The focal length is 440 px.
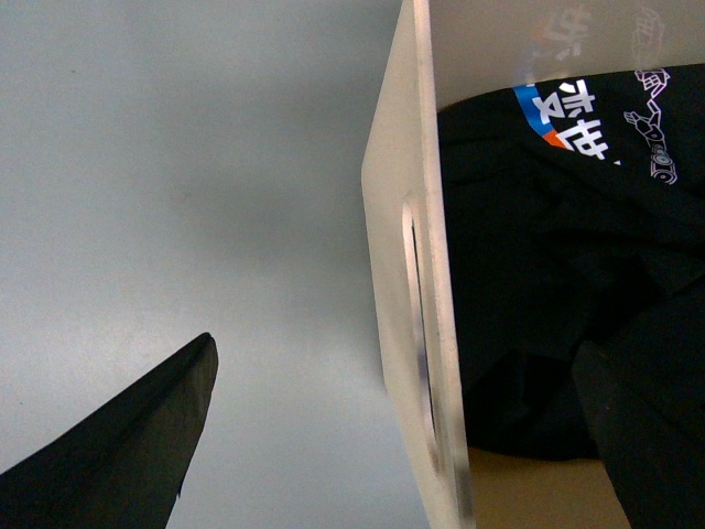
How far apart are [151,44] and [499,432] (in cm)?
34.4

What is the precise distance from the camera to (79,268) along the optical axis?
0.304 m

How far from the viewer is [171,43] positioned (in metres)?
0.304

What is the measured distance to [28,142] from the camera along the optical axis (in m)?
0.300

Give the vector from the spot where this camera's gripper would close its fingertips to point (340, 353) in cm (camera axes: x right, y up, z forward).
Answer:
(-1.7, -3.8, 21.5)

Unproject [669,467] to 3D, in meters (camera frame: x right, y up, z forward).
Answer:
(0.054, -0.034, 0.075)

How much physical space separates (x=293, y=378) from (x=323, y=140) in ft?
0.560

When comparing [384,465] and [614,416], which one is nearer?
[614,416]

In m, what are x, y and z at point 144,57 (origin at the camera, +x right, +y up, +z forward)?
(-0.144, 0.148, 0.303)

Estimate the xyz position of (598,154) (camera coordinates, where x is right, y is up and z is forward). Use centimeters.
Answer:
(15.5, 7.3, 27.4)

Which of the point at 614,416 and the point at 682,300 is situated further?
the point at 682,300

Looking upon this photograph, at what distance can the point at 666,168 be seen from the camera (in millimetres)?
277

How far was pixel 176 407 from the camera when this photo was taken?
3.21 inches

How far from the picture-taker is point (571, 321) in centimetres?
27.2

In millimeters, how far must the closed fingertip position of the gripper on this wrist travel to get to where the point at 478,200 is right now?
201

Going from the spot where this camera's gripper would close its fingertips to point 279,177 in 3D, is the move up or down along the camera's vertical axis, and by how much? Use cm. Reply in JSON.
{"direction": "up", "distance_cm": 8.7}

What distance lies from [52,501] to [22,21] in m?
0.365

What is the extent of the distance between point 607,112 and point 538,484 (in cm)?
22.6

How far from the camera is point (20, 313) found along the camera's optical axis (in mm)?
302

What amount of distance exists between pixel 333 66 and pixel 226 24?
80mm

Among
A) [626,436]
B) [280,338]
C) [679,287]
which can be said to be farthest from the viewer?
[280,338]

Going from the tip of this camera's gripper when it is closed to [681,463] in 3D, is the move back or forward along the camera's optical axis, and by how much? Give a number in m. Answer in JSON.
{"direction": "back", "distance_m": 0.029}

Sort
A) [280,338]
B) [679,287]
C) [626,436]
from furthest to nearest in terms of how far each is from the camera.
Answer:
[280,338] → [679,287] → [626,436]

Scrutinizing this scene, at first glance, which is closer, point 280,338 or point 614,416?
point 614,416

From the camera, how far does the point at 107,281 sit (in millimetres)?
305

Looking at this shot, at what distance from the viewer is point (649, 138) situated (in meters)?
0.272

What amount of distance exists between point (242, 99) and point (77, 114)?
114 mm
